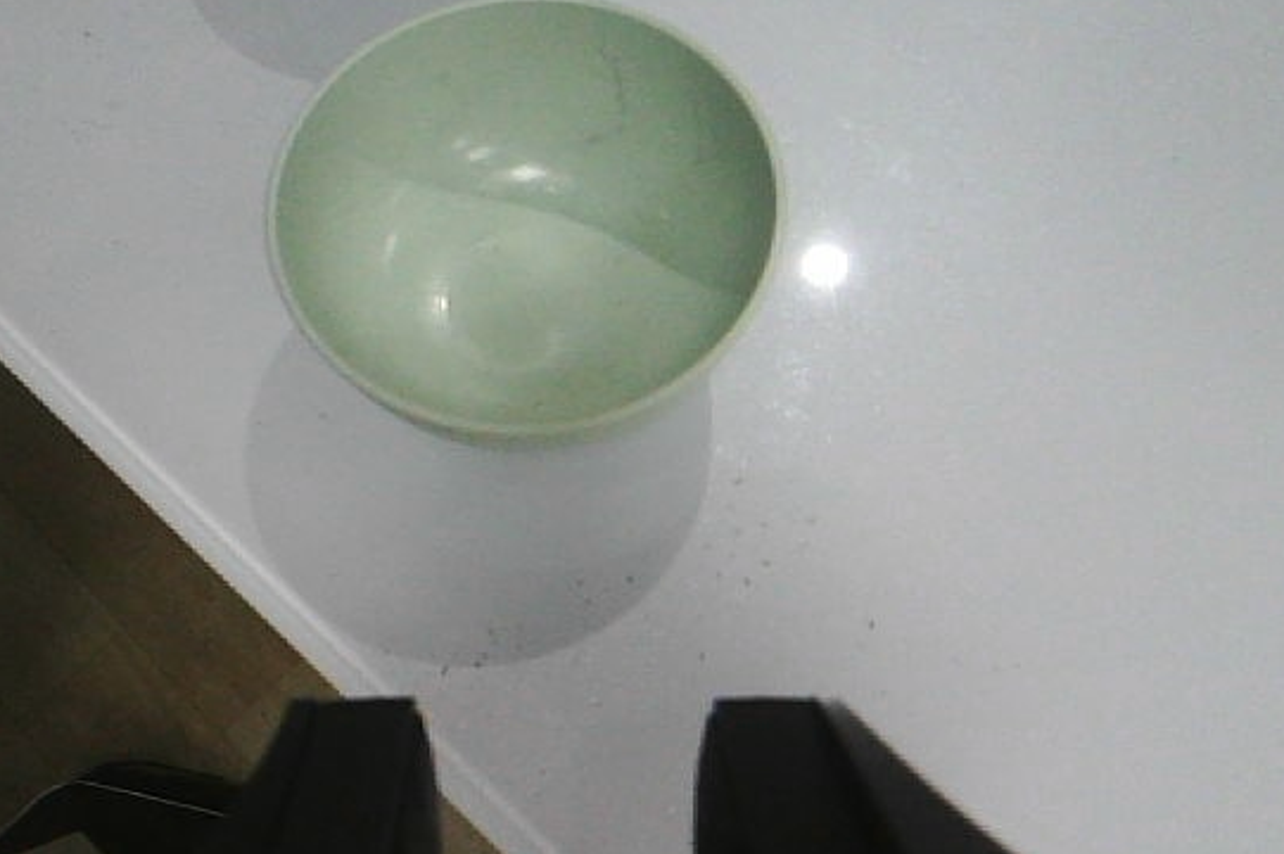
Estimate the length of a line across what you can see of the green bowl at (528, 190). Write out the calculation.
Actual span ~ 13.2 cm
Opposite edges: (271, 217), (777, 217)
Apparent span = 777 - 271 = 506 px
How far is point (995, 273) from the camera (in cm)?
36.6
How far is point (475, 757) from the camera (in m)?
0.317
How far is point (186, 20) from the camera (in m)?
0.410
